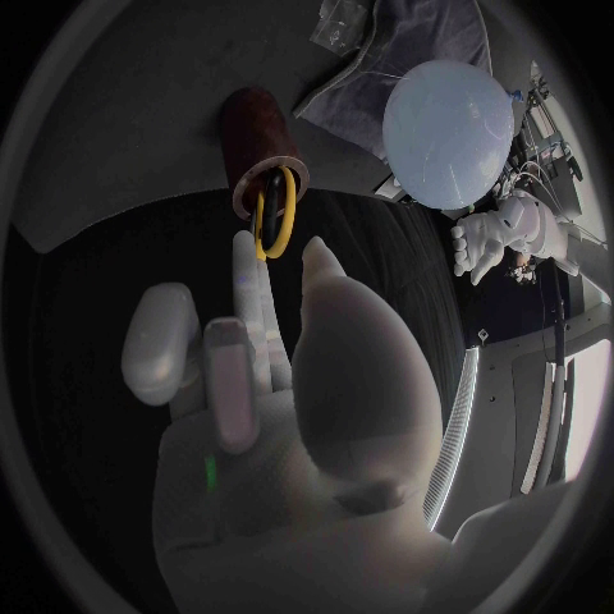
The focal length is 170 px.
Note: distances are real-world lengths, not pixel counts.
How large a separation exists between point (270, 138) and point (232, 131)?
5.1cm

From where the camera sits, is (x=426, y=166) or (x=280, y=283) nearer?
(x=426, y=166)

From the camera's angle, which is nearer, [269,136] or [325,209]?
[269,136]

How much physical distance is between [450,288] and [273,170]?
2.768 metres

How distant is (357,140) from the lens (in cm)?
25.3

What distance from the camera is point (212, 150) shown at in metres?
0.180

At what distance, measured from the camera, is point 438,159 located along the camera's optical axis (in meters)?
0.130

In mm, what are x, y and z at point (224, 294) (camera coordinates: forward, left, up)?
(513, 247, 29)

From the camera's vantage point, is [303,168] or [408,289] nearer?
[303,168]

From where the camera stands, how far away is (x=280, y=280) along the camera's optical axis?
629mm

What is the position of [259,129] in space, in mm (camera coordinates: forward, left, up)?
(126, 41, 133)

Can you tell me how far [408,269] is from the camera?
1206mm

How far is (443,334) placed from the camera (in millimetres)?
1438

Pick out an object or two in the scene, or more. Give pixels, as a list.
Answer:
- handles (273,211)

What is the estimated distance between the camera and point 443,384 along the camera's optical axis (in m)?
1.304

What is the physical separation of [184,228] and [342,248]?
0.695m

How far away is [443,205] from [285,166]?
217mm

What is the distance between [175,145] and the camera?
144mm
